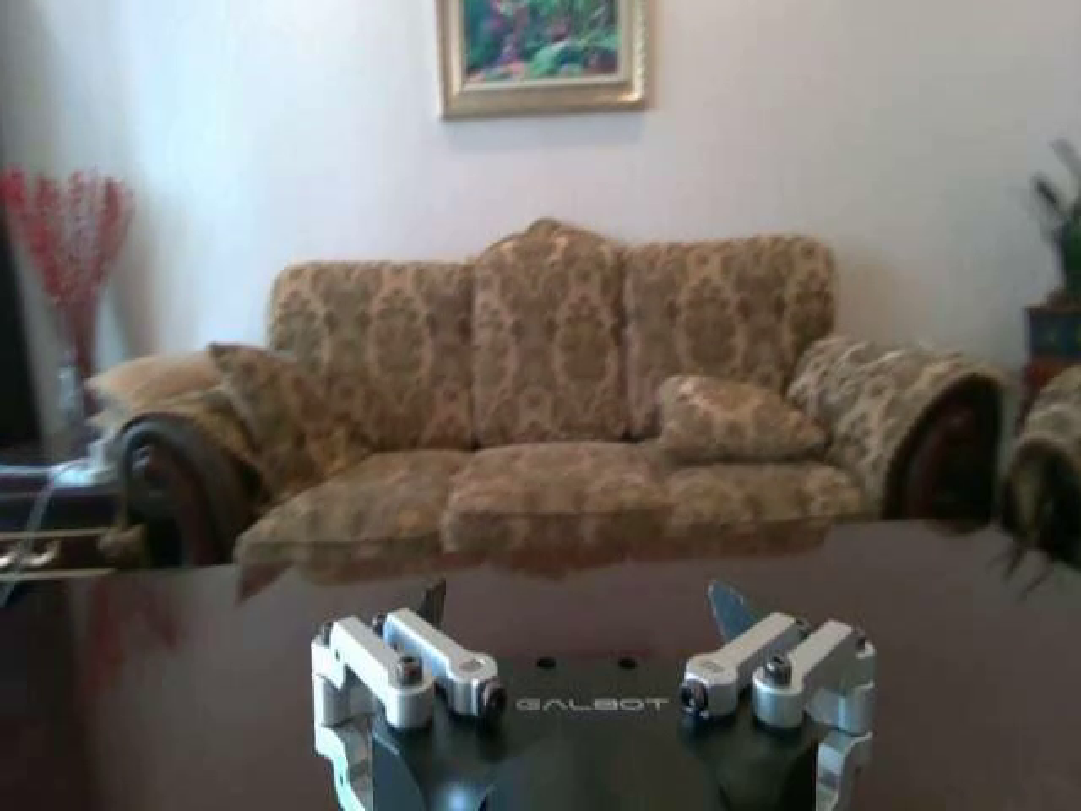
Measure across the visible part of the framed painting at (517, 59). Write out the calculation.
Real span ~ 81.5 cm
Opposite edges: (441, 59), (646, 59)
Span in pixels = 646 - 441 = 205 px
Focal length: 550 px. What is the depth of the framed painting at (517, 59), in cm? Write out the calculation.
Distance = focal length * real span / span in pixels = 550 * 81.5 / 205 = 218.7 cm
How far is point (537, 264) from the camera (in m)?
2.017
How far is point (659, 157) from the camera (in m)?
2.232
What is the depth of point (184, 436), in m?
1.428
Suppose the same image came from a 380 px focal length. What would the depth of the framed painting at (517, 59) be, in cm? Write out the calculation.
Distance = focal length * real span / span in pixels = 380 * 81.5 / 205 = 151.1 cm
